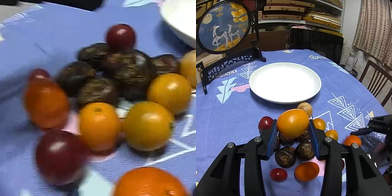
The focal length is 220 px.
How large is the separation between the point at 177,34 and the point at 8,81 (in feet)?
0.732

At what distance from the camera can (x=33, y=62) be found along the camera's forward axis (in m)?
0.297

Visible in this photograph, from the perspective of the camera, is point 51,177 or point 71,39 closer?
point 51,177

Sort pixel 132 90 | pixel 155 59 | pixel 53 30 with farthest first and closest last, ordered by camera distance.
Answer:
pixel 53 30 → pixel 155 59 → pixel 132 90

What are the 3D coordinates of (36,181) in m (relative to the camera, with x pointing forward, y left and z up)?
(0.153, 0.050, -0.062)

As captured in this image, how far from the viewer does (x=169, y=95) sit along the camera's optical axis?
0.540ft

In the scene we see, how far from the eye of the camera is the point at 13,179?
0.513 feet

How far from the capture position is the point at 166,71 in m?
0.201

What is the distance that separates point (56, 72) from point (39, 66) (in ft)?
0.121

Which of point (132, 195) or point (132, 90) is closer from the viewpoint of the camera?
point (132, 195)

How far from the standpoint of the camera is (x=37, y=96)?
17.6 cm

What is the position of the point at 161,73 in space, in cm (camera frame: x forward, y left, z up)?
(20.1, -6.0, 2.5)

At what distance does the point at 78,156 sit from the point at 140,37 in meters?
0.221

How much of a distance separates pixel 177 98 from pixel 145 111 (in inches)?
1.40

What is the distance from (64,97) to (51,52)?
5.84 inches

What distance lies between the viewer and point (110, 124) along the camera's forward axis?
15.0cm

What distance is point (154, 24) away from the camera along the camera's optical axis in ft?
1.089

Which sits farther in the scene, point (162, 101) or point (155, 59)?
point (155, 59)

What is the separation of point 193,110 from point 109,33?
14.2 cm

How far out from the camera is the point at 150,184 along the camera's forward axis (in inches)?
3.95

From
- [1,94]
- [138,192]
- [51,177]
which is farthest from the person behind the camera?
[1,94]

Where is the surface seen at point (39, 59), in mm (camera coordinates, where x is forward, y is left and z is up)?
(300, 85, 57)

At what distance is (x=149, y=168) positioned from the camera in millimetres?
113
